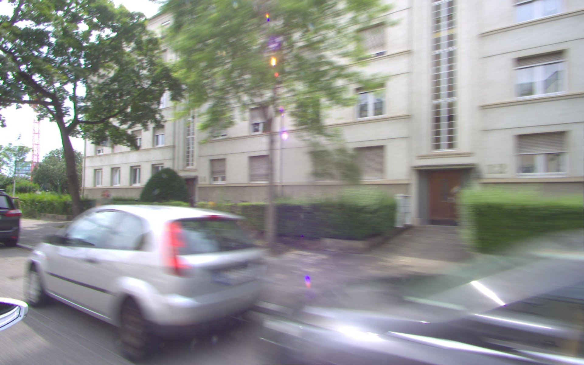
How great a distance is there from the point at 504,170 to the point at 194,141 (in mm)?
19541

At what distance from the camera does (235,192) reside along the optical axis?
1981 centimetres

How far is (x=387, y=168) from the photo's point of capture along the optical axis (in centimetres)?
1466

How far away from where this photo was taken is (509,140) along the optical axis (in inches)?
477

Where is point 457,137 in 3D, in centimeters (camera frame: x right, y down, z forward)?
(747, -219, 1348)

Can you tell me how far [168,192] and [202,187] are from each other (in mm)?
5943

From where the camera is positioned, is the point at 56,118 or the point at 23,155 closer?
the point at 56,118

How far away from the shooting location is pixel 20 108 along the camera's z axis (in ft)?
51.6

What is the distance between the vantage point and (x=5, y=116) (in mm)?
15639

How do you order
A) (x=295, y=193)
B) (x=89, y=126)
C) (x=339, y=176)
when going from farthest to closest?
(x=89, y=126) > (x=295, y=193) > (x=339, y=176)

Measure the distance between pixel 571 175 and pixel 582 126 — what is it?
1.77m

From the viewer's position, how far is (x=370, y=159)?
15310mm

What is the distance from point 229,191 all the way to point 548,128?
16.6 metres

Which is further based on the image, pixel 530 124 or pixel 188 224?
pixel 530 124

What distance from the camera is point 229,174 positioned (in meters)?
20.2

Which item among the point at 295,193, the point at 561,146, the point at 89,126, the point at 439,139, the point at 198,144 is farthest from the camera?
the point at 198,144

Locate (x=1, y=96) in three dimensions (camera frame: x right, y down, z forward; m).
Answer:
(-9.55, -2.87, 9.80)

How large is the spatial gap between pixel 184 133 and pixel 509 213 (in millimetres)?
21869

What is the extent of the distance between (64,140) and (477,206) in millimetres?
17382

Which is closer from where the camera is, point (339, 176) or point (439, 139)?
point (439, 139)

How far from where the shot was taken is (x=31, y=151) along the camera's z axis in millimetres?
19738

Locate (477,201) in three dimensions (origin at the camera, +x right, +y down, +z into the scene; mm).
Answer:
(4176, 300, 6735)

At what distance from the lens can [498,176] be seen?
12285 mm
